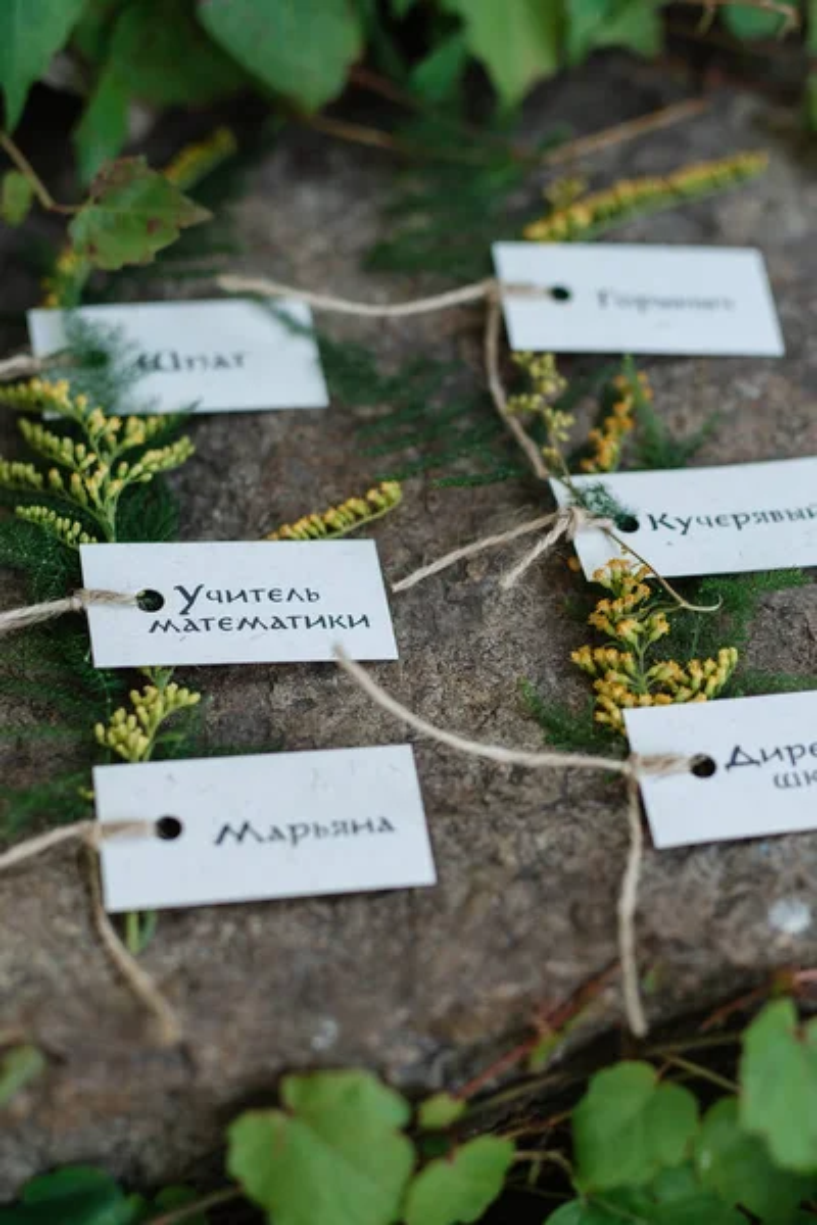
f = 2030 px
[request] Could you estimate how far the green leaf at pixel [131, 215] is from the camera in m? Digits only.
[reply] 0.486
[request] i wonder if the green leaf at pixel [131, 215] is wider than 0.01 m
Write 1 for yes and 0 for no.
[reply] 1
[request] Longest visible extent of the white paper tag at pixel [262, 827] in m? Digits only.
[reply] 0.066
